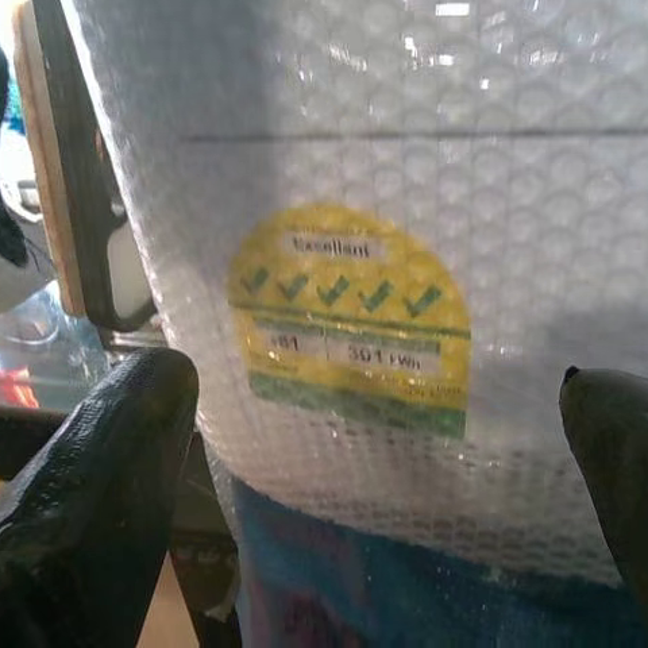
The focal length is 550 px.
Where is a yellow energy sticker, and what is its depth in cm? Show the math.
Pixel: (350, 316)
Opposite edges: (229, 289), (471, 333)
Size in the image = √((471 - 229)² + (333 - 289)²) = 246 px
Physical size ≈ 7.6 cm
Depth = focal length × physical size / size in the image = 550 × 7.6 / 246 = 17.0 cm
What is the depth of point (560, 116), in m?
0.120
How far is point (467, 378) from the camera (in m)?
0.162
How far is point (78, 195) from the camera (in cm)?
33.6
